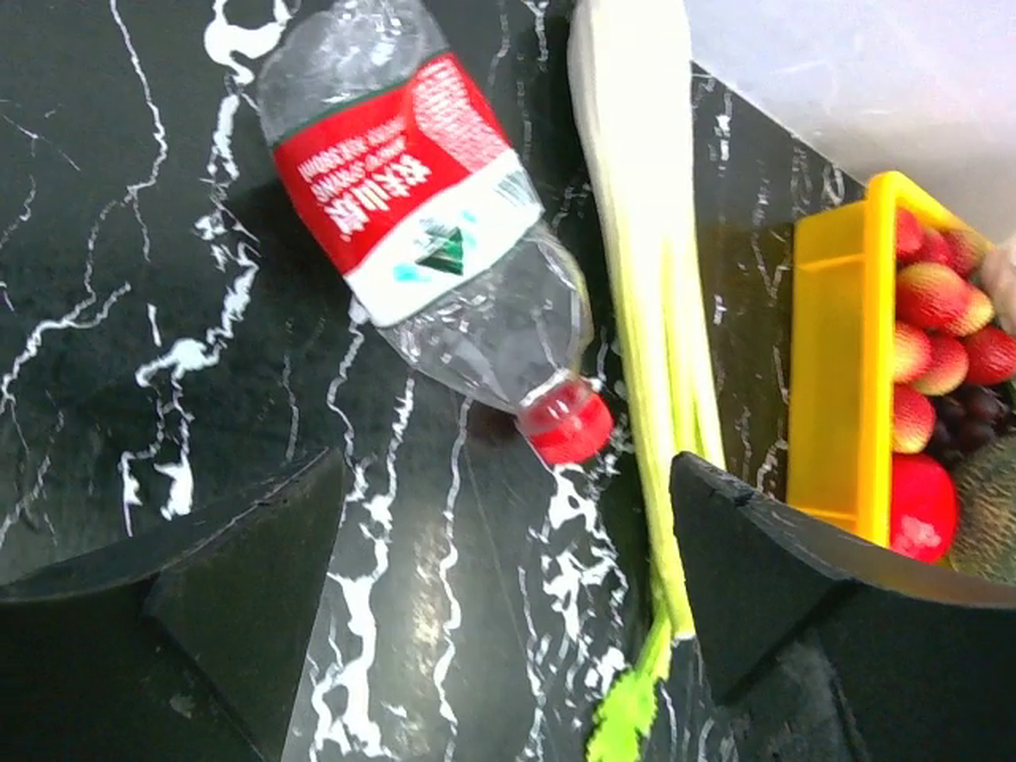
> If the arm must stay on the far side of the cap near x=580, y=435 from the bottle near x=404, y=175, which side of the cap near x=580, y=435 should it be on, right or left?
right
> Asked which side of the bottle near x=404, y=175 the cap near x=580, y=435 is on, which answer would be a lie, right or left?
left
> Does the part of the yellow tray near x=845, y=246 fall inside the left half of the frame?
no
